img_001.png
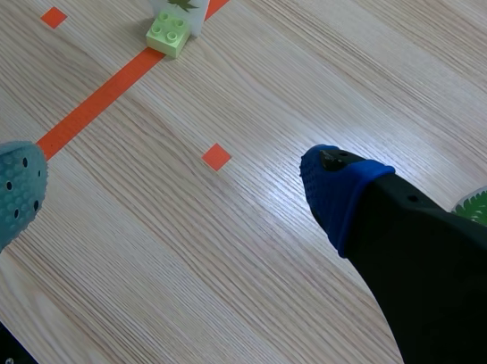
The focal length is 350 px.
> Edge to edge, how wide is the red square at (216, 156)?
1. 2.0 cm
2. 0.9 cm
1. 2.0 cm
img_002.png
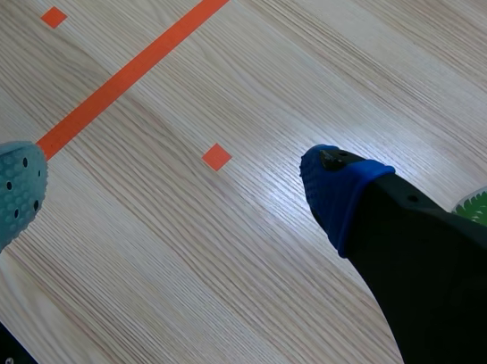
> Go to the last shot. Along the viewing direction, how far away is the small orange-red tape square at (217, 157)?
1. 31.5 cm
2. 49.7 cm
1. 31.5 cm
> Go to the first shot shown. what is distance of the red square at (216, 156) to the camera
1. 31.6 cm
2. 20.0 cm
1. 31.6 cm
